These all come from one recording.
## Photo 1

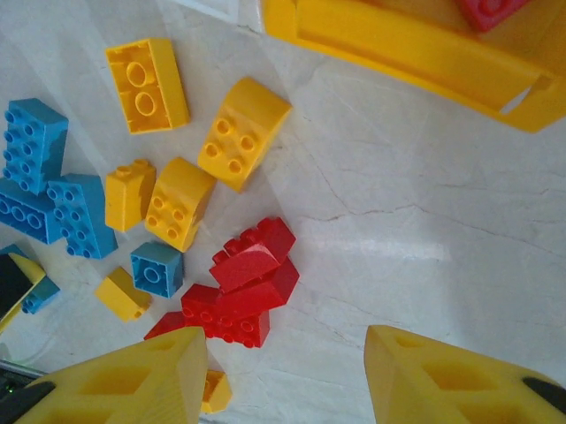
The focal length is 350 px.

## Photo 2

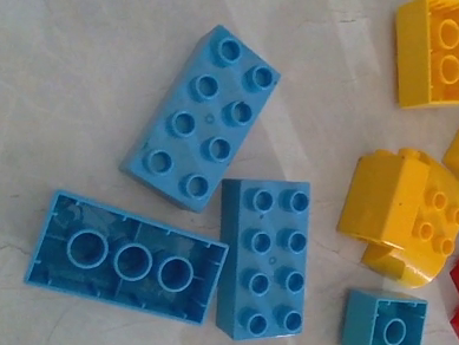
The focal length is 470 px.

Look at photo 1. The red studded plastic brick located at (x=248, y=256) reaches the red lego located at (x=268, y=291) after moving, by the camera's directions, 11 mm right, 22 mm down and 7 mm forward.
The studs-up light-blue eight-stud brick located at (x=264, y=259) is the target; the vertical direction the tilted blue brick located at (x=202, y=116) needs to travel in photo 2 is down.
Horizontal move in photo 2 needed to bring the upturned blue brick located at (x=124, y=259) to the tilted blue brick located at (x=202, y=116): right.
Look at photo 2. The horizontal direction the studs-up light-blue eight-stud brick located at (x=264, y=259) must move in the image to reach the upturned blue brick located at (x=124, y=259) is left.
